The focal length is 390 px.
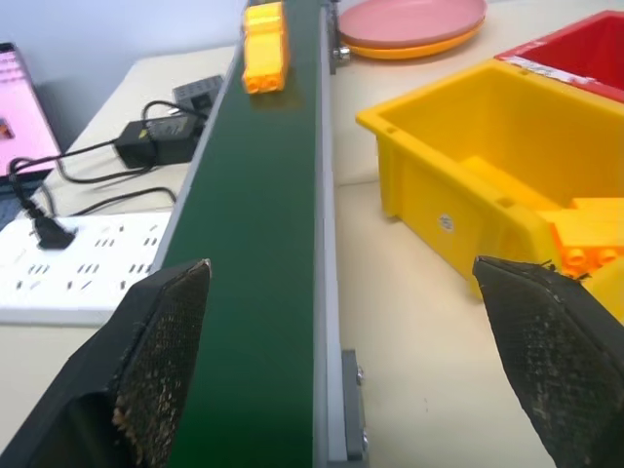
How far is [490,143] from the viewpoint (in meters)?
0.305

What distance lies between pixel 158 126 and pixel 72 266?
0.184 metres

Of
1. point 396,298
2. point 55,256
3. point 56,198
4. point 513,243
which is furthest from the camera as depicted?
point 56,198

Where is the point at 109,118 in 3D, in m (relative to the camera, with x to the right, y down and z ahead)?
(-0.262, -0.152, 0.493)

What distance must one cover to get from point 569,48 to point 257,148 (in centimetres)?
26.3

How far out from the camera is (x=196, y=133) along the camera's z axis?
1.255ft

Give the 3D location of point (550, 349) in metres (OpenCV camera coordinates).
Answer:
(0.044, 0.021, 0.070)

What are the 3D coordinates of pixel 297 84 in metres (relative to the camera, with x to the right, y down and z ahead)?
(-0.012, -0.125, 0.317)

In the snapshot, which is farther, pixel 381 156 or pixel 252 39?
pixel 252 39

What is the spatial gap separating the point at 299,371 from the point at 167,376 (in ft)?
0.277

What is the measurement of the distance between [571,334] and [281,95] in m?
0.284

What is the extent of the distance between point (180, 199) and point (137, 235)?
74 mm

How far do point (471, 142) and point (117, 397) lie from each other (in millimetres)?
315

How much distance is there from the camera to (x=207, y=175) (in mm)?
249

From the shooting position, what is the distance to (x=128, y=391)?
0.059 m

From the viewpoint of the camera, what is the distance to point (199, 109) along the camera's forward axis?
43.4 cm

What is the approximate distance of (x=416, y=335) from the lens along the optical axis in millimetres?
223

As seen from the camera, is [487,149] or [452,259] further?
[487,149]

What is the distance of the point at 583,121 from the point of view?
0.768 feet

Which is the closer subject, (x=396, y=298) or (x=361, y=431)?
(x=361, y=431)

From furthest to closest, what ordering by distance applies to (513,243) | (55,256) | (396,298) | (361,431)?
(55,256) → (396,298) → (513,243) → (361,431)

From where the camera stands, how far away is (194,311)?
8.8 centimetres

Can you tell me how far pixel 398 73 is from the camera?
0.453m
